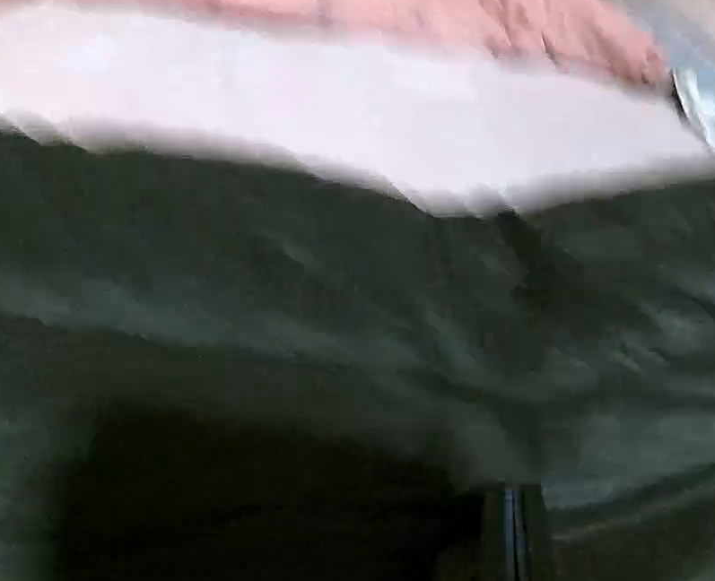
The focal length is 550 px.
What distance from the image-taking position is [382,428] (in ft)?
0.448

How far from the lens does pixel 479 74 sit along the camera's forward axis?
536 mm

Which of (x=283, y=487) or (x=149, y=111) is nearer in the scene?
(x=283, y=487)

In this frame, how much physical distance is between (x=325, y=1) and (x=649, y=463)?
0.521 m

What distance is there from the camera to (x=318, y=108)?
1.311ft

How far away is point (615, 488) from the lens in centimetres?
13.1

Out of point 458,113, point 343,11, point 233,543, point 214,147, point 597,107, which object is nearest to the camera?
point 233,543

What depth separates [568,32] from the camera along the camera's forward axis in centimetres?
60.0

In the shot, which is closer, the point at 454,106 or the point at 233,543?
the point at 233,543

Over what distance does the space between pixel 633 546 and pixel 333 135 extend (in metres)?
0.322

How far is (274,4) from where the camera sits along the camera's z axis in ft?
1.635

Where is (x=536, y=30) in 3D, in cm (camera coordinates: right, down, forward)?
(19.7, -32.3, 59.3)

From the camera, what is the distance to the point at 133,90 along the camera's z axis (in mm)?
370

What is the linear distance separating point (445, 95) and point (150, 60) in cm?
26.3

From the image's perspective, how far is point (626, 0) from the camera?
3.244ft

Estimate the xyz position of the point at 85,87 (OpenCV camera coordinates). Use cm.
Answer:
(-21.4, -15.5, 36.3)

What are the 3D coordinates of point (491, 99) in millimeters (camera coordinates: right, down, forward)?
(119, -185, 496)

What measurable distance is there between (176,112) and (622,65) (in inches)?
21.96

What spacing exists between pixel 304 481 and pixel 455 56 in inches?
20.85

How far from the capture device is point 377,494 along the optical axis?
0.125 m

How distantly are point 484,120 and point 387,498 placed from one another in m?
0.399

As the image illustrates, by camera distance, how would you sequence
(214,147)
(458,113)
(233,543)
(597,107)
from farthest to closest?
(597,107)
(458,113)
(214,147)
(233,543)
